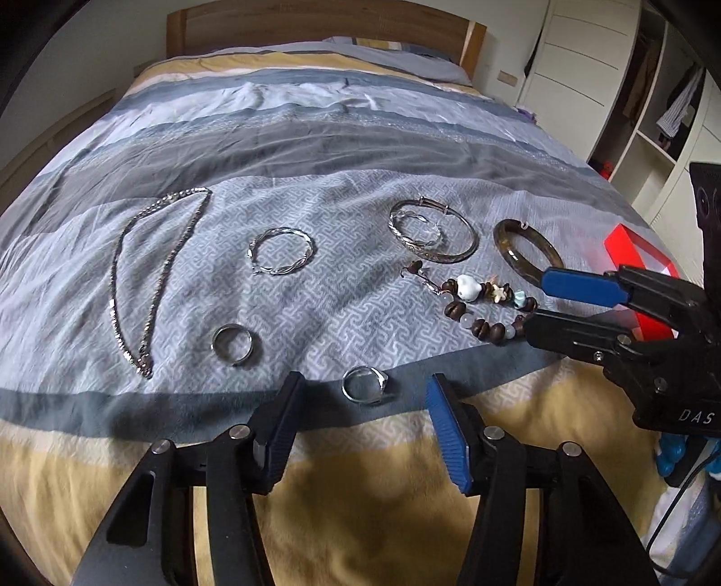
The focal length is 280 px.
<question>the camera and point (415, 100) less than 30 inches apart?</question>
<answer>yes</answer>
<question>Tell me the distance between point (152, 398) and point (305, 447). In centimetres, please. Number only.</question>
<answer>7.4</answer>
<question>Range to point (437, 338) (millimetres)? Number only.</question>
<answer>138</answer>
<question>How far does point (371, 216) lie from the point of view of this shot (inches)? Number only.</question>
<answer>7.4</answer>
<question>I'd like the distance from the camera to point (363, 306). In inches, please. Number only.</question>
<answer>5.7</answer>
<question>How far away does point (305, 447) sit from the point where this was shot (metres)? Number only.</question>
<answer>0.099</answer>
